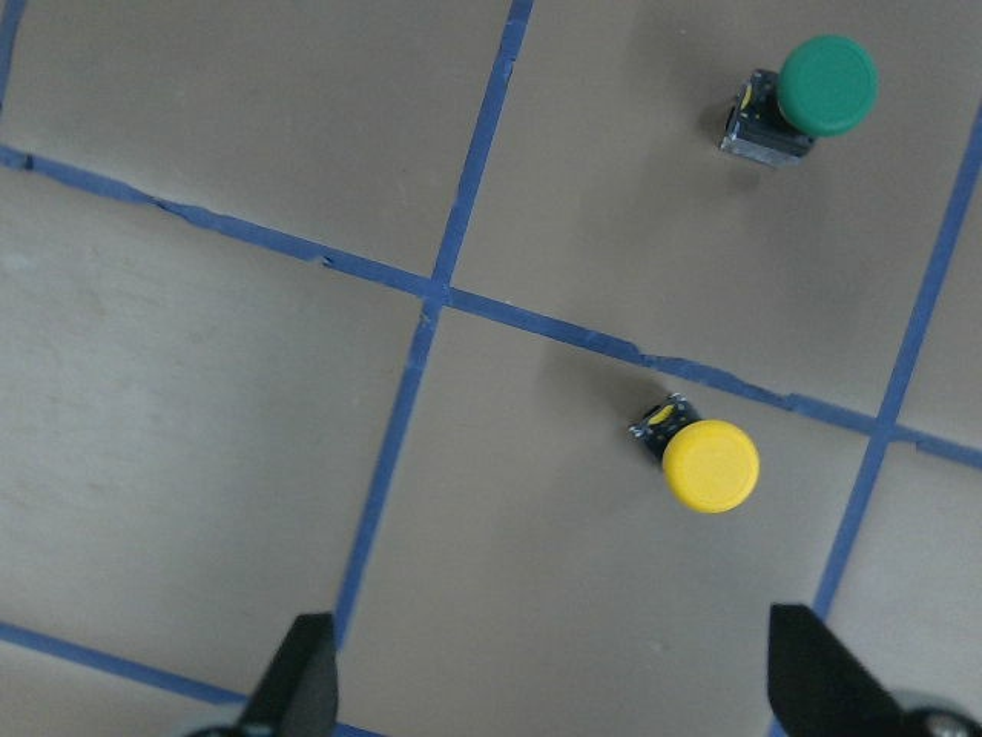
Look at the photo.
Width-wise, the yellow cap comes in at 0.038m.
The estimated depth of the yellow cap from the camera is 0.286m.
